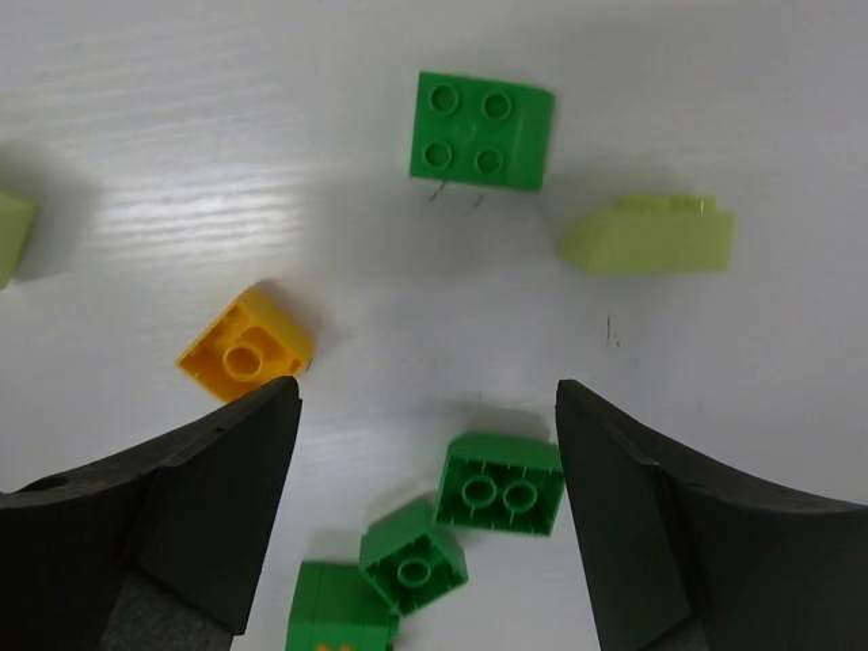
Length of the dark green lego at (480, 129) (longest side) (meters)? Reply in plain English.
Based on the photo, the length of the dark green lego at (480, 129) is estimated at 0.044 m.
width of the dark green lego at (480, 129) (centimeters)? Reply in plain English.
The dark green lego at (480, 129) has a width of 3.1 cm.
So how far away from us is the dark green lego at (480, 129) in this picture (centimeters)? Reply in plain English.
The depth of the dark green lego at (480, 129) is 16.3 cm.
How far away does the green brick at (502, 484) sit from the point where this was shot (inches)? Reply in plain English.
In camera coordinates, the green brick at (502, 484) has a depth of 7.9 in.
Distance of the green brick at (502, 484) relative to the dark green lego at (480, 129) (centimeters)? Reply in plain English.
distance from the dark green lego at (480, 129) to the green brick at (502, 484) is roughly 12.7 cm
